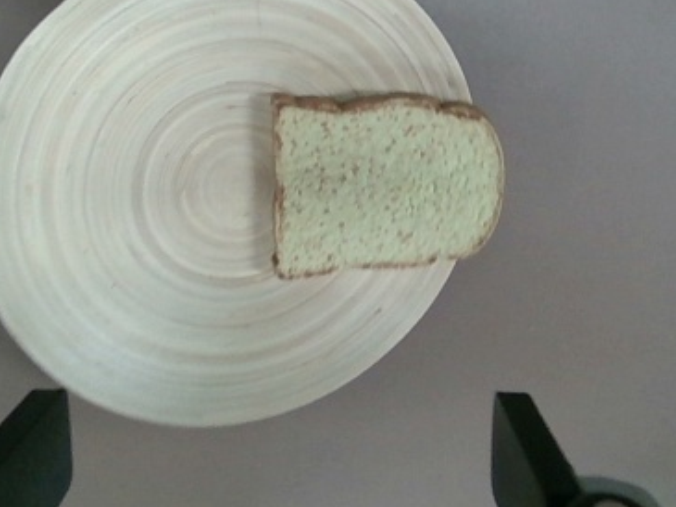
In reality, the bread at (391, 178) is 14.1 cm wide.
The depth of the bread at (391, 178) is 44.4 cm.
